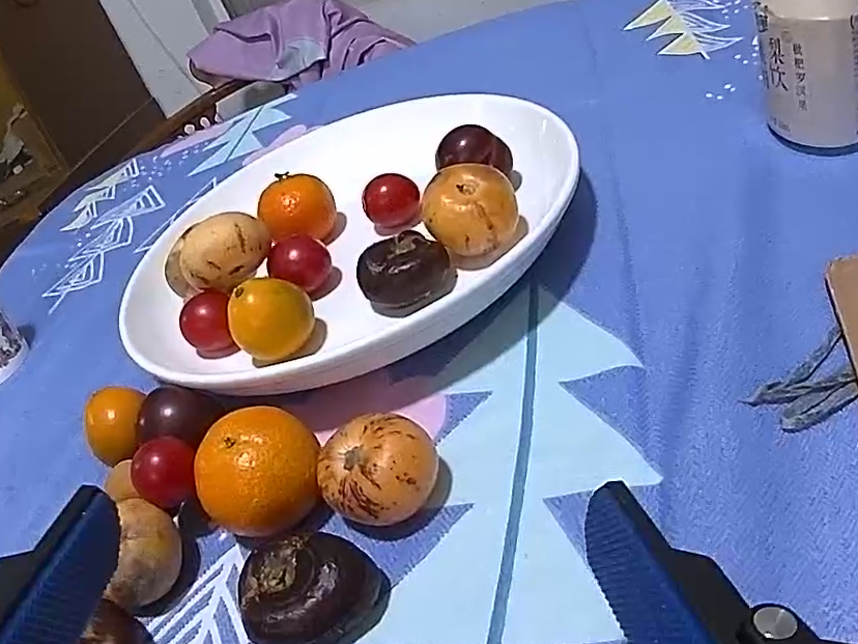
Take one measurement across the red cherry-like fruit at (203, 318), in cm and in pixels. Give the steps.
Physical span ≈ 3.2 cm
Endpoints: (199, 292), (211, 357)
Span in the image = √((211 − 199)² + (357 − 292)²) = 66 px
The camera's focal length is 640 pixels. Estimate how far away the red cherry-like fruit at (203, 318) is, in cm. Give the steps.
Depth = focal length × physical span / span in the image = 640 × 3.2 / 66 = 31.0 cm
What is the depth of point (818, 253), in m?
0.215
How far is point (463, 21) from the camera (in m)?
1.322
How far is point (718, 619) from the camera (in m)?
0.070
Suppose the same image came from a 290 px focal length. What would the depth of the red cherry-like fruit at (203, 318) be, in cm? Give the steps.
Depth = focal length × physical span / span in the image = 290 × 3.2 / 66 = 14.1 cm
